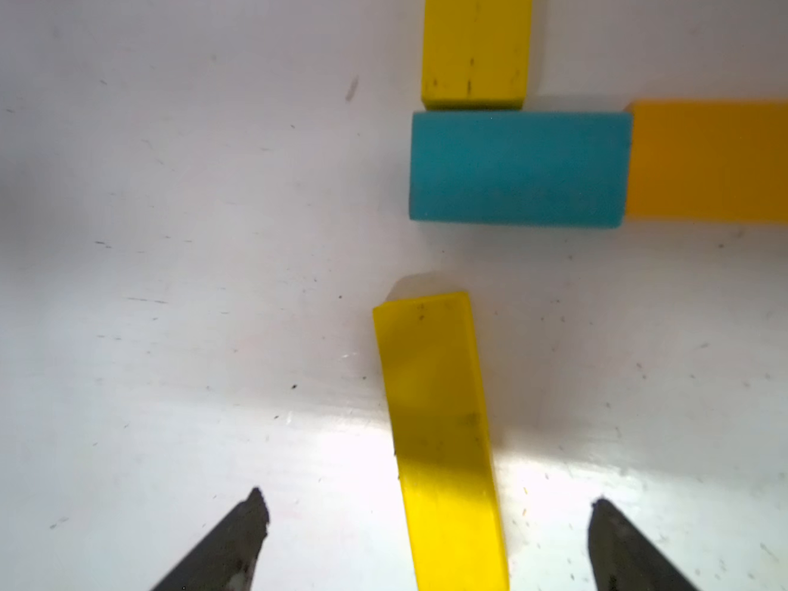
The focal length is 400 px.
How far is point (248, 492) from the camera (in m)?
0.151
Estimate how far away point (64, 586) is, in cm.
16.6
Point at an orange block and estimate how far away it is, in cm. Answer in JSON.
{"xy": [753, 162], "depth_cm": 10.4}
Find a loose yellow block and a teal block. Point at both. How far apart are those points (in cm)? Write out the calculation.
Loose yellow block: pixel (437, 447), depth ~ 12.5 cm
Teal block: pixel (517, 167), depth ~ 11.3 cm
Offset in the image plane ~ 8.0 cm
Depth offset = 12.5 - 11.3 = 1.2 cm
Straight-line distance = sqrt(offset in the image plane**2 + depth offset**2) = sqrt(8.0**2 + 1.2**2) = 8.1 cm
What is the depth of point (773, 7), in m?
0.110
